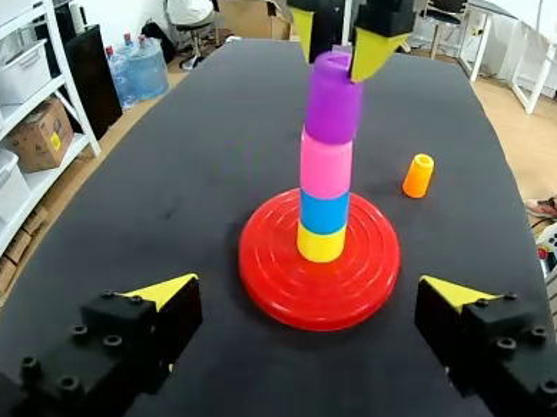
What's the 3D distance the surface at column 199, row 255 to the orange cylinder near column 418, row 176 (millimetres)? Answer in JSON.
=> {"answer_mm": 280}
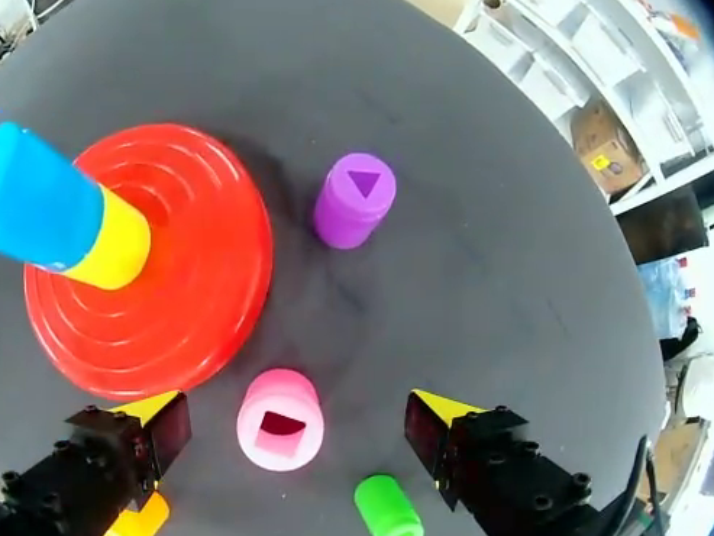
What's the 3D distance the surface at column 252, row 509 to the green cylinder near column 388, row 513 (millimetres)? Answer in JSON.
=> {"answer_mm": 86}
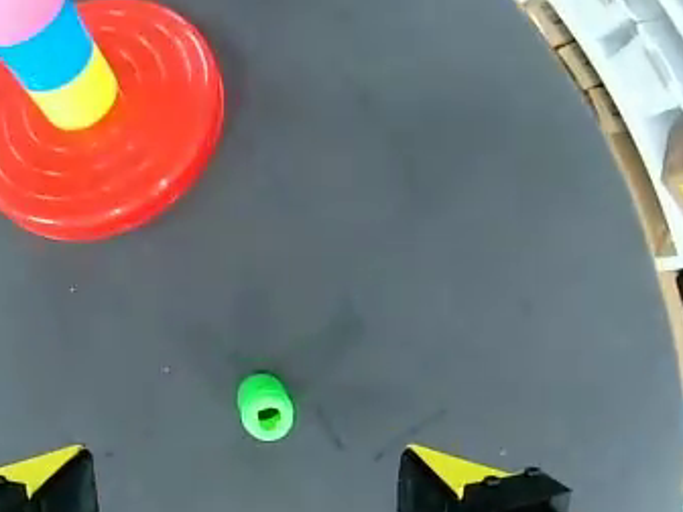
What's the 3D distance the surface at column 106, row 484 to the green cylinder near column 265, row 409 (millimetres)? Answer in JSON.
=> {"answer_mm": 122}
